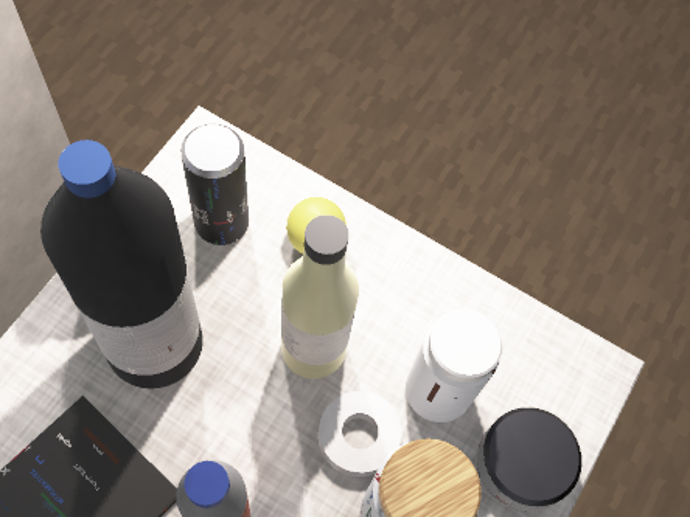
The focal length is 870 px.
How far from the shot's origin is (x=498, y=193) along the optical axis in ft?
6.419

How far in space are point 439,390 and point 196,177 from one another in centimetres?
26.4

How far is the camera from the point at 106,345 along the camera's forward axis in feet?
2.232

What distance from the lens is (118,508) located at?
2.337ft

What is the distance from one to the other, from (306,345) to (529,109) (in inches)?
58.81

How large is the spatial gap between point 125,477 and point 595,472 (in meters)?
1.213

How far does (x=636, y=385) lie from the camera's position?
178.4 cm

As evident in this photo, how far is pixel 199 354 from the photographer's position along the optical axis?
0.782 meters

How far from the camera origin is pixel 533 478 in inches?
28.47

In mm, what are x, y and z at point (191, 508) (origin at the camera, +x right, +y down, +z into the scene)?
(-107, 175, 603)

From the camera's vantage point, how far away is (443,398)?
0.704m

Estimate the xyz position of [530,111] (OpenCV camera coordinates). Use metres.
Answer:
(0.438, -0.347, 2.059)

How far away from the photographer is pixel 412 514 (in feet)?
1.980
